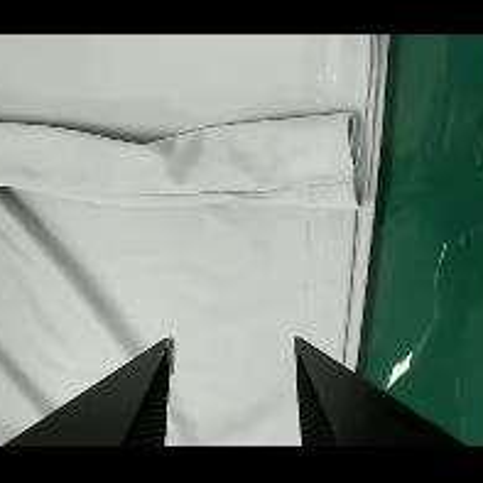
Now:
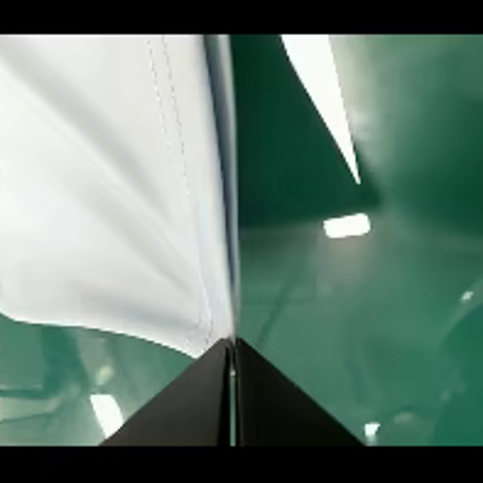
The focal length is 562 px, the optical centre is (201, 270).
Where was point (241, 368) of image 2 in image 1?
on the gripper
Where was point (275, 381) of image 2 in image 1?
on the gripper
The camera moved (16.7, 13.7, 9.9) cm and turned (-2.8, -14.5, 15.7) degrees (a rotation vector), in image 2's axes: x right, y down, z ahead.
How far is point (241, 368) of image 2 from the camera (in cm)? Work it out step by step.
In image 1: it moves with the camera, so can't triangulate
Depth ≈ 14.0 cm
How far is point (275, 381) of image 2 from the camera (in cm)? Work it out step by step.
In image 1: it moves with the camera, so can't triangulate
Depth ≈ 13.3 cm
